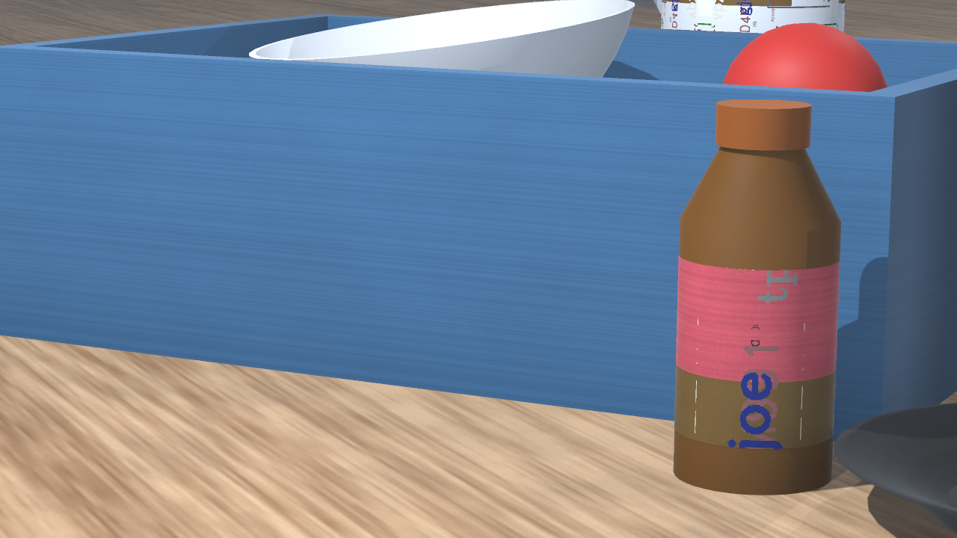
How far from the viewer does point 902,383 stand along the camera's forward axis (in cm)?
78.6

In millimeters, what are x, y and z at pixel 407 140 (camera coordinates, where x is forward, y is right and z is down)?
(836, -26, -48)

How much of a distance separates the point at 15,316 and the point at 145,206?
84mm

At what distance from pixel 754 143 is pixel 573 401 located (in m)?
0.16

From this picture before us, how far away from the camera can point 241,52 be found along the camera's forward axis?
106.2 centimetres

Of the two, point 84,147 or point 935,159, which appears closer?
point 935,159

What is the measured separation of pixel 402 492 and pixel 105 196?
0.25 meters

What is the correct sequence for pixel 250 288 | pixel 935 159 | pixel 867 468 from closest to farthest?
pixel 867 468 < pixel 935 159 < pixel 250 288

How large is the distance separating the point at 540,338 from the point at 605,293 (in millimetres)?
32

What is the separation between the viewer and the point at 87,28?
272.3 centimetres

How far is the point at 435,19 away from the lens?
104.8 centimetres

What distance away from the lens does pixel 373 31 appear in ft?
3.42

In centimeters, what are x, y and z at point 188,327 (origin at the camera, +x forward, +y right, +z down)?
(89.4, -11.5, 2.3)

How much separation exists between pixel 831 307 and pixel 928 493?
6.6 cm

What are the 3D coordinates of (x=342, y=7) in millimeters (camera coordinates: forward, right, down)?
(3182, -193, -370)

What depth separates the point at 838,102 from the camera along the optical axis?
2.485 ft

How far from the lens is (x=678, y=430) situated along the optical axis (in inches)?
28.55

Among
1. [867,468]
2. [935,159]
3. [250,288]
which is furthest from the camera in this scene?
[250,288]

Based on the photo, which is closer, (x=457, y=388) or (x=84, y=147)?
(x=457, y=388)

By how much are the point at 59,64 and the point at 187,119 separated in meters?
0.06

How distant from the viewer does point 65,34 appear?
2611 millimetres

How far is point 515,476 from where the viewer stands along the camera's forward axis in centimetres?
72.8
